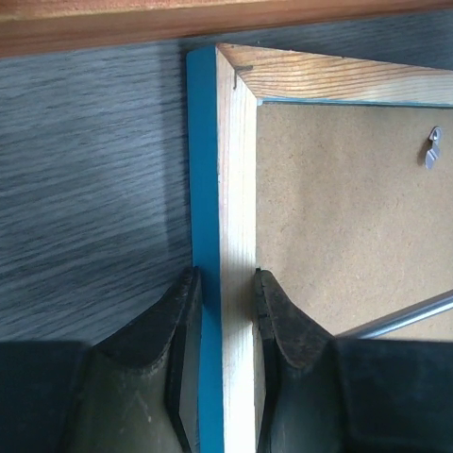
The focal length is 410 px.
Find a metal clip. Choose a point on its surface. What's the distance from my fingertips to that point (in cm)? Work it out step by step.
Where the fingertips would meet: pixel (224, 278), depth ~ 14.9 cm
Metal clip: pixel (432, 153), depth ~ 20.0 cm
Ahead = object depth - fingertip depth = 20.0 - 14.9 = 5.1 cm
Right of the fingertips ~ 10.2 cm
Down from the fingertips ~ -5.5 cm
Straight-line distance = sqrt(ahead**2 + right**2 + down**2) = sqrt(5.1**2 + 10.2**2 + (-5.5)**2) = 12.7 cm
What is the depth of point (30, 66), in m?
0.111
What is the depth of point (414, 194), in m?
0.200
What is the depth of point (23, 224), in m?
0.118
